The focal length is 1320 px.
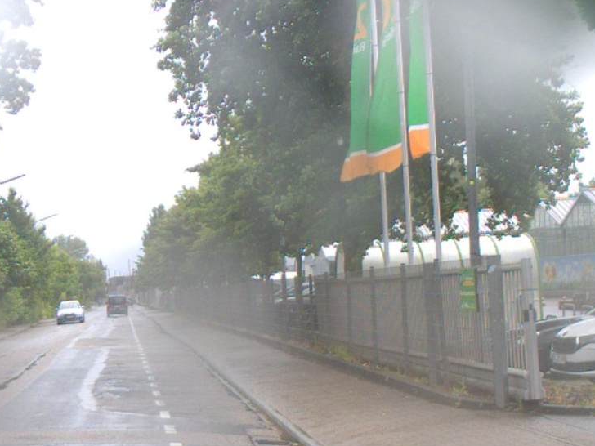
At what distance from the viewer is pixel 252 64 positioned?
27958mm

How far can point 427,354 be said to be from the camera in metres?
19.0

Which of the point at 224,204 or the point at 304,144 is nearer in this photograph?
the point at 304,144

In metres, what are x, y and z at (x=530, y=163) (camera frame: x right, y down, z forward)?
(4.78, -1.15, 27.89)

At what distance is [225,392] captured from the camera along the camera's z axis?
904 inches

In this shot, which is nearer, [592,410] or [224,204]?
[592,410]

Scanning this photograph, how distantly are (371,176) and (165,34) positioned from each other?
7621 mm

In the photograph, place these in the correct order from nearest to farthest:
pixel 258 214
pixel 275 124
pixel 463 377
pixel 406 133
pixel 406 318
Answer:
pixel 463 377, pixel 406 318, pixel 406 133, pixel 275 124, pixel 258 214

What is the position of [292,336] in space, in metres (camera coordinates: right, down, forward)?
(-0.15, 2.81, 34.13)

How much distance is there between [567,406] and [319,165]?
1328 cm

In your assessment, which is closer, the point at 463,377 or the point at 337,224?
the point at 463,377

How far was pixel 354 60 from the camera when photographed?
92.4 ft

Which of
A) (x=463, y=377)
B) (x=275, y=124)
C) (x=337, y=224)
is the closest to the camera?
(x=463, y=377)

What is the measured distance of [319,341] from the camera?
96.6 ft

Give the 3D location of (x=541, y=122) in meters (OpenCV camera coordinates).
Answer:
(5.01, -1.95, 28.06)

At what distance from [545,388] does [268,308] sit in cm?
2239

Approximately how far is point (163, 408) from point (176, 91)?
10.6 metres

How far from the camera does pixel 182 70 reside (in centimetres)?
3025

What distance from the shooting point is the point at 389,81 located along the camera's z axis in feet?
77.8

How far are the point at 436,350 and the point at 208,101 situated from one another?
12.7 metres

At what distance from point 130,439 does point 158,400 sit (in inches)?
244

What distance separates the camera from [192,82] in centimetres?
2791

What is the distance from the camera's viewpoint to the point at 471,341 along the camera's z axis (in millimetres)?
17813
